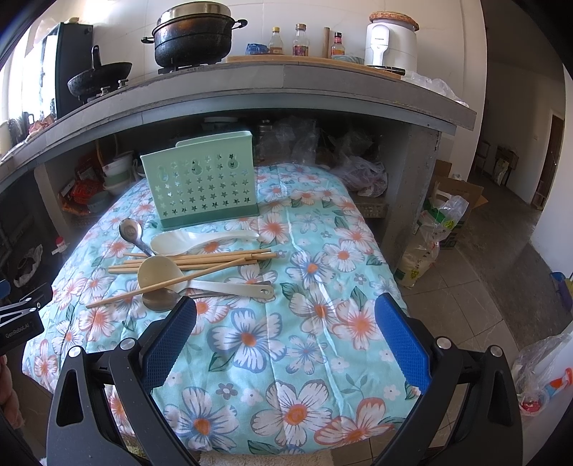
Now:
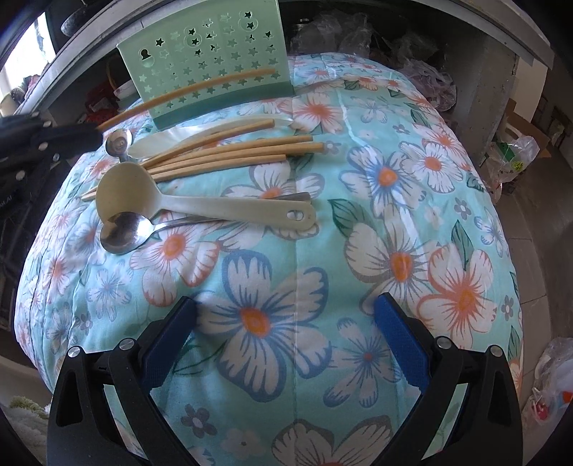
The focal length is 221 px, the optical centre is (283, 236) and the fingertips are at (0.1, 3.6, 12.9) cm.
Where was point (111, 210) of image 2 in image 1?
[148, 284]
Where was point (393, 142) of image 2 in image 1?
[319, 245]
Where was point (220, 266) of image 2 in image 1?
[230, 315]
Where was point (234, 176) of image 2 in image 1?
[229, 272]
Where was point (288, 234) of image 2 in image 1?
[261, 300]
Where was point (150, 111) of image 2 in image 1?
[158, 212]
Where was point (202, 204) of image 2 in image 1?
[214, 286]
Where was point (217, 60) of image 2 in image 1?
[211, 187]
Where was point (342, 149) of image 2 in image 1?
[287, 254]
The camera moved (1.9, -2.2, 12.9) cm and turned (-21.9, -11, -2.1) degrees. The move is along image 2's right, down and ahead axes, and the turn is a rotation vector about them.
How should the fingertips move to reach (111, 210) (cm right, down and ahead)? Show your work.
In image 1: (148, 284)
Lens distortion: too large to triangulate
Depth: about 13.4 cm
Right of the camera: about -13.6 cm
Down from the camera: about -2.0 cm
From the fingertips = (right, down, depth) - fingertips = (-13.6, -2.0, 13.4) - (0.1, 3.6, 12.9) = (-13.7, -5.6, 0.5) cm
Between the fingers? no
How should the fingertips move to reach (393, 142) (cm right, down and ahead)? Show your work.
In image 1: (319, 245)
Lens distortion: too large to triangulate
Depth: about 16.3 cm
Right of the camera: about 9.5 cm
Down from the camera: about -8.2 cm
From the fingertips = (right, down, depth) - fingertips = (9.5, -8.2, 16.3) - (0.1, 3.6, 12.9) = (9.4, -11.8, 3.4) cm
Between the fingers? no
